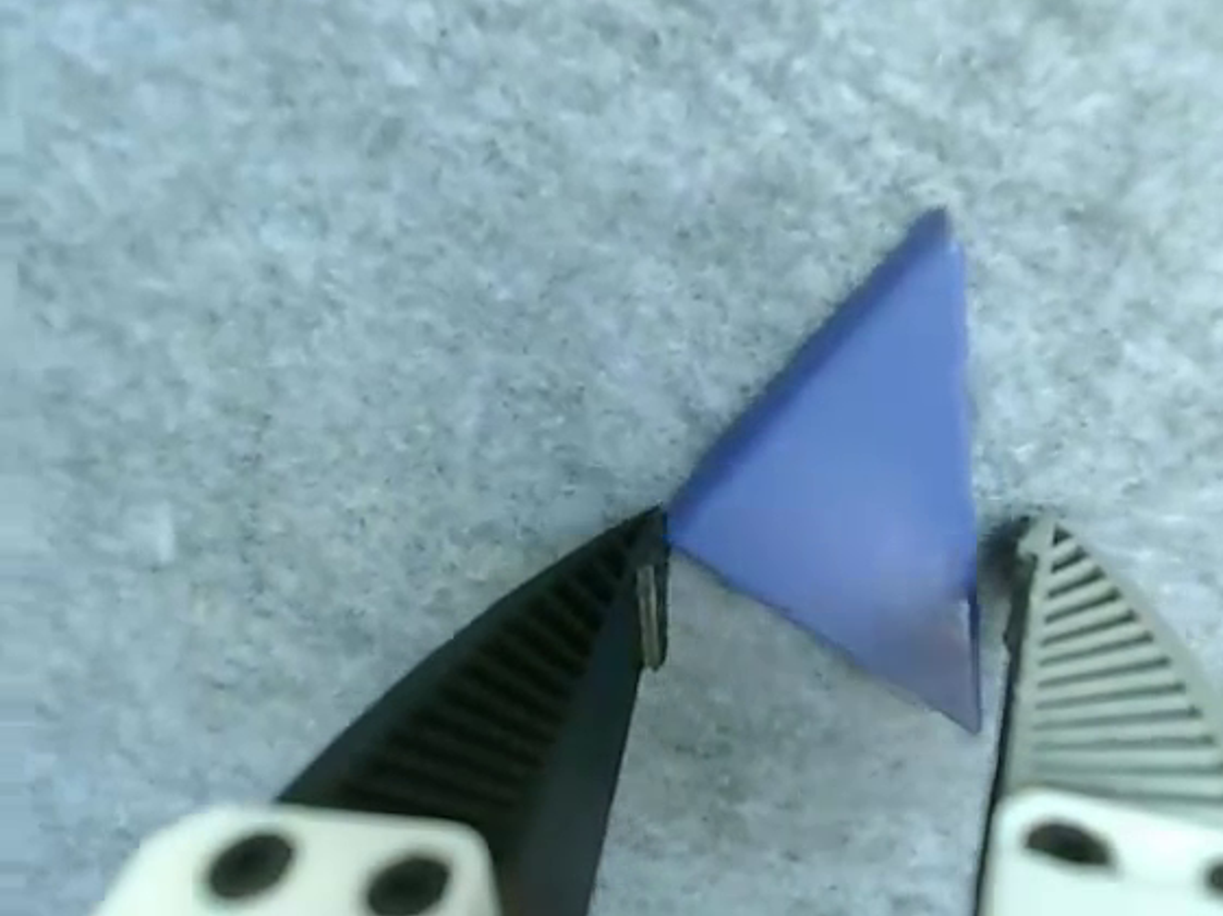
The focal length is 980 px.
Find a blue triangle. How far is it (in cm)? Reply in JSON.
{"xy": [831, 504], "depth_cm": 10.7}
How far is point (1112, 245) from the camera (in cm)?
9.6
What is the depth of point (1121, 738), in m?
0.083
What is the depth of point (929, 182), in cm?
9.4
